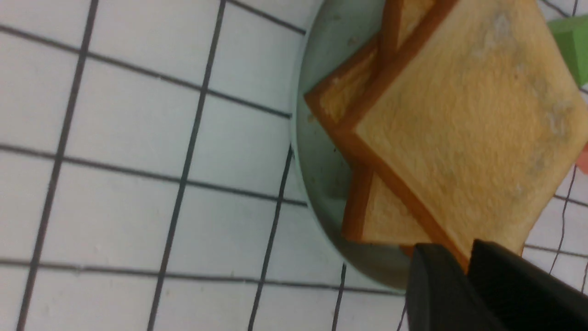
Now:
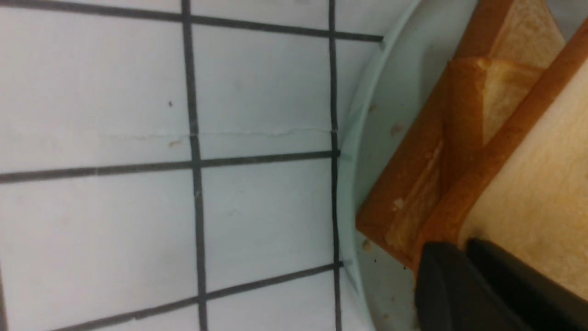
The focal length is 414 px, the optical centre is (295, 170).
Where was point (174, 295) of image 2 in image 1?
[189, 77]
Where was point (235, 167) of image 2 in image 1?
[248, 15]
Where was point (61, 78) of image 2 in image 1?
out of view
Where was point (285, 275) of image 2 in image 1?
[262, 103]
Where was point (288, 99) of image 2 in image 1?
out of view
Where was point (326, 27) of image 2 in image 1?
out of view
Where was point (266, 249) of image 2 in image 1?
[254, 79]
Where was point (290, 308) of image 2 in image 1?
[260, 128]
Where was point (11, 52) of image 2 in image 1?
out of view
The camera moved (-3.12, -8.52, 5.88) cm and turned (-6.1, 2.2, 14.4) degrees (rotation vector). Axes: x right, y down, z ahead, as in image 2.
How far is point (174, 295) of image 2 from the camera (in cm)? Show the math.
Match in image 1: (189, 77)
Lens distortion: small
Without the rotation = (189, 77) rotated by (6.1, -2.2, -14.4) degrees = (143, 61)
Disparity in y = 61 - 295 = -234 px
Pixels from centre = 61 - 170 = -109 px
Depth = (focal length * move down - pixels from centre * move ahead) / disparity = (414 * (-8.52) - (-109) * 5.88) / (-234) = (-3527.28 - (-640.92)) / (-234) = -2886.36 / (-234) = 12.3 cm
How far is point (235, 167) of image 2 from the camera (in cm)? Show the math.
Match in image 1: (248, 15)
Lens distortion: small
Without the rotation = (248, 15) rotated by (6.1, -2.2, -14.4) degrees = (185, -19)
Disparity in y = -19 - 167 = -186 px
Pixels from centre = -19 - 170 = -189 px
Depth = (focal length * move down - pixels from centre * move ahead) / disparity = (414 * (-8.52) - (-189) * 5.88) / (-186) = (-3527.28 - (-1111.32)) / (-186) = -2415.96 / (-186) = 13.0 cm
